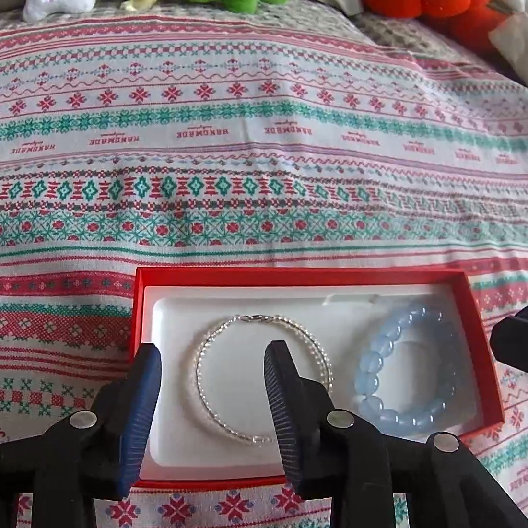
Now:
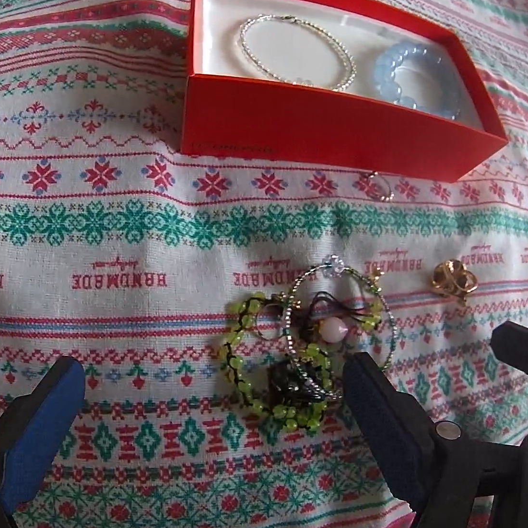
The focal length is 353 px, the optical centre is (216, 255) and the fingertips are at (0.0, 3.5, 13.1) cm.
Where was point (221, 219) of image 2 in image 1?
out of view
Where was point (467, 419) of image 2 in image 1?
out of view
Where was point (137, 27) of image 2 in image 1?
[91, 313]
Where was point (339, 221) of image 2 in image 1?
out of view
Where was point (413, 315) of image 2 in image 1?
out of view
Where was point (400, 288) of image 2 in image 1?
out of view
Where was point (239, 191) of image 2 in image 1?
[202, 519]
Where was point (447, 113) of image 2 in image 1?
[437, 406]
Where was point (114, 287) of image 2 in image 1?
out of view
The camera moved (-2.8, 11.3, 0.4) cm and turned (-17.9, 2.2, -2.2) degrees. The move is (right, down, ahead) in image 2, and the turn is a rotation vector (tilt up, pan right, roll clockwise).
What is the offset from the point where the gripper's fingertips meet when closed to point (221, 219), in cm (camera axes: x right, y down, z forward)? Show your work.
Same point in image 1: out of view, so can't triangulate
Depth by eye ≈ 16.4 cm
Right of the camera = (x - centre x) * depth / focal length = (221 - 216) * 16.4 / 353 = 0.2 cm
Down from the camera = (y - centre y) * depth / focal length = (219 - 255) * 16.4 / 353 = -1.7 cm
From the fingertips = (right, down, depth) - fingertips = (0.2, -1.7, 16.4) - (0.0, 3.5, 13.1) = (0.2, -5.2, 3.3) cm
Is that point where the fingertips would close? no
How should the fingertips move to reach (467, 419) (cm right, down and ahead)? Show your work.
Same point in image 1: out of view, so can't triangulate
Depth by eye ≈ 14.3 cm
Right of the camera ≈ 14.0 cm
Down from the camera ≈ 9.2 cm
From the fingertips = (right, down, depth) - fingertips = (14.0, 9.2, 14.3) - (0.0, 3.5, 13.1) = (14.0, 5.7, 1.2) cm
Is that point where the fingertips would close? no
